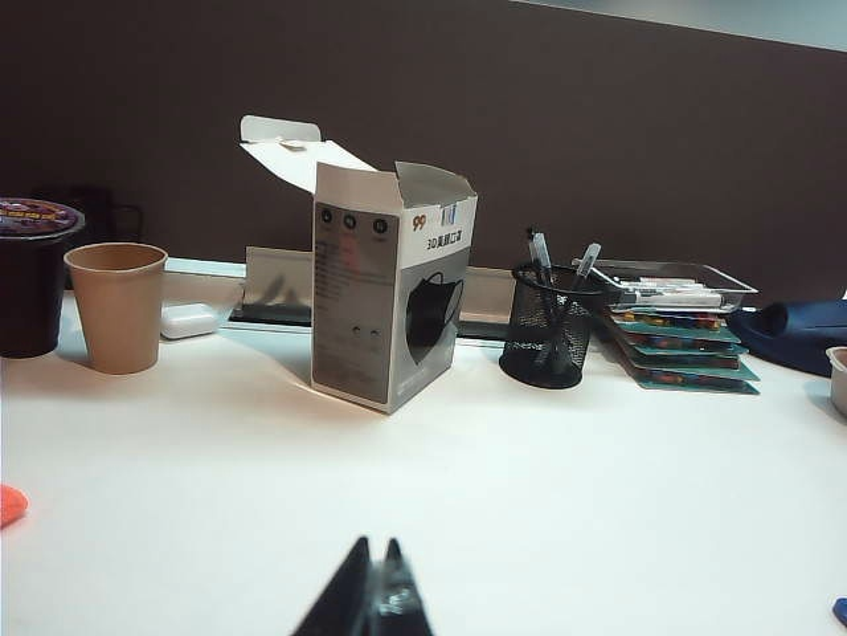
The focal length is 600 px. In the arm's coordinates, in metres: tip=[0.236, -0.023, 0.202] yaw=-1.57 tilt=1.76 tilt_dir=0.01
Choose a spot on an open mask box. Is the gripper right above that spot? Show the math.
Open mask box: pixel (392, 298)
Where the gripper would land: below the image
Error right in the image ≈ -0.020 m
Error up in the image ≈ 0.358 m
Image right, in the arm's axes = (cos(yaw), sin(yaw)) = (cos(-1.57), sin(-1.57)) = (0.001, -1.000)
Image up, in the arm's axes = (-sin(yaw), cos(yaw)) = (1.000, 0.001)
Move = error right × image right + error up × image up = -0.020 × (0.001, -1.000) + 0.358 × (1.000, 0.001) = (0.358, 0.020) m
New position = tip + move = (0.236, -0.023) + (0.358, 0.020) = (0.594, -0.003) m
Distance to move = √(0.358² + 0.020²) = 0.359 m
Lined up (within 0.02 m)? 0.359 ≥ 0.02, so no
